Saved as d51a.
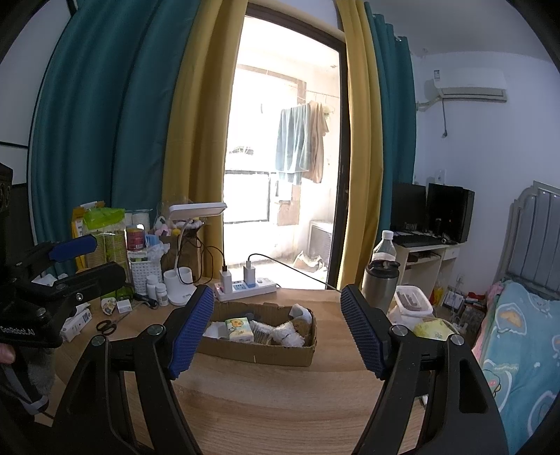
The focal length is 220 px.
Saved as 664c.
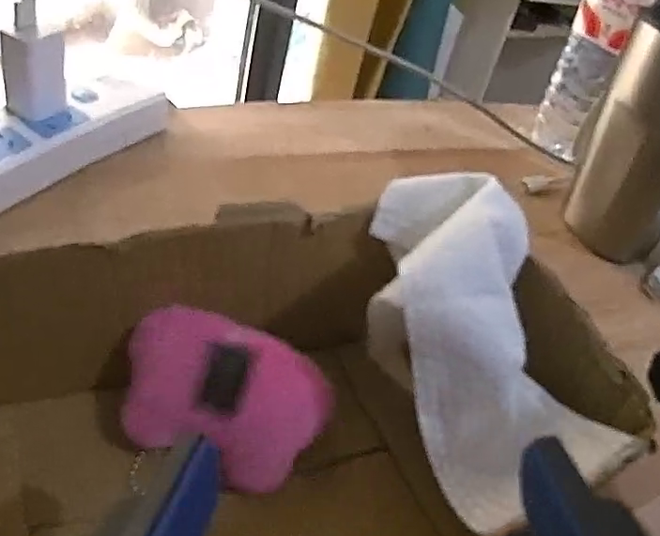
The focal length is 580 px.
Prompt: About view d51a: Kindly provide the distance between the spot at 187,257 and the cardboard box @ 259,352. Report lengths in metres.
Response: 0.41m

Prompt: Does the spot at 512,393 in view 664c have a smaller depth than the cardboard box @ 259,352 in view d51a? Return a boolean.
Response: true

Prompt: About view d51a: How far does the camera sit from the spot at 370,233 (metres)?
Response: 1.14m

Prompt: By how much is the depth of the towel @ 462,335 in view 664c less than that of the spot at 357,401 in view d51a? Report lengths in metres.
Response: 0.10m

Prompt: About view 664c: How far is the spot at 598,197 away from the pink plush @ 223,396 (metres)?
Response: 0.27m

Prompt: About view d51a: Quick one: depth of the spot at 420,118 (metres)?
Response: 1.67m

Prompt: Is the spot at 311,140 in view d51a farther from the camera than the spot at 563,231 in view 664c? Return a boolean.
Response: true

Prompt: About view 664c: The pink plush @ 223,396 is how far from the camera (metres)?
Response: 0.18m

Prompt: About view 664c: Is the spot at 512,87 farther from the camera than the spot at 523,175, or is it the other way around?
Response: the spot at 512,87

